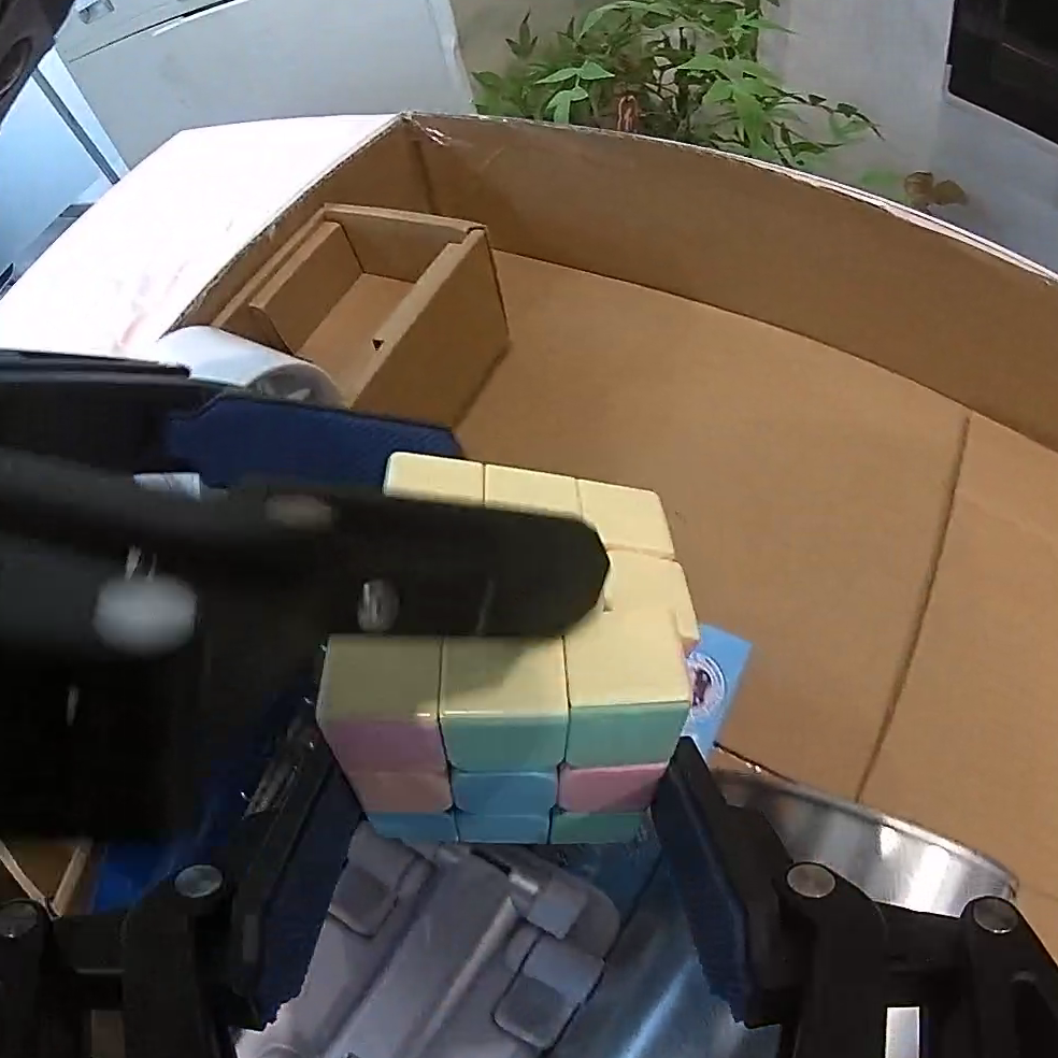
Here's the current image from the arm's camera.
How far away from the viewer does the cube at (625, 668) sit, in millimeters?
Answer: Roughly 100 millimeters from the viewpoint.
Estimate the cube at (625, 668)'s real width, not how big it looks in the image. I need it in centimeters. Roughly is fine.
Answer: Somewhere near 2 centimeters.
